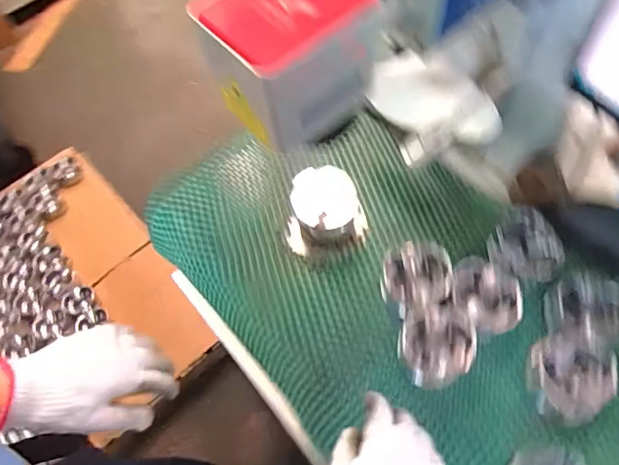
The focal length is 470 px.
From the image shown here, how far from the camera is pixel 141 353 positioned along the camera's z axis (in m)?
0.50

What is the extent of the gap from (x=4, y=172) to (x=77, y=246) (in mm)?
412

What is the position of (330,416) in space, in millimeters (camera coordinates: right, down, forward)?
(26, 227, 592)

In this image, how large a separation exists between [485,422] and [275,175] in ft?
1.46

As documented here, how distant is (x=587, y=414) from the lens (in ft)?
1.74

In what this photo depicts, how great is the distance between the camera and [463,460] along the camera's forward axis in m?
0.55

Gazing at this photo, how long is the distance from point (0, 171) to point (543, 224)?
64.51 inches

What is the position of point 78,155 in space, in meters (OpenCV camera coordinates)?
(-0.750, -0.250, 1.544)

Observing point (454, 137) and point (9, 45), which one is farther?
point (9, 45)

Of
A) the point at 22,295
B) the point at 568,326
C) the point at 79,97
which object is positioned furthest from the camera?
the point at 79,97

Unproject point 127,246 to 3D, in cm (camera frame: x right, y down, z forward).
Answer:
(-54.7, 4.0, 143.7)

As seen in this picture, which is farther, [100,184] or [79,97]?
[79,97]

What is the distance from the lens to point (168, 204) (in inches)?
28.65

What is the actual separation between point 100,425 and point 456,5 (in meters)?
0.53

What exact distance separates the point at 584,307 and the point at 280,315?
38.4 centimetres

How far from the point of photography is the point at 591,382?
537 millimetres

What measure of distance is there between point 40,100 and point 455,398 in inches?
75.89

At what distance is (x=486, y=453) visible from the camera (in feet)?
1.78

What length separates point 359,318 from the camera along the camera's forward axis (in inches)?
24.65

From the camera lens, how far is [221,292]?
0.68m

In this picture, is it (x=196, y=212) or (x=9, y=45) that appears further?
(x=9, y=45)

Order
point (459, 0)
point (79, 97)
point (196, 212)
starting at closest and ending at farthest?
point (459, 0)
point (196, 212)
point (79, 97)

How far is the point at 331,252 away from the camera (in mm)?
678
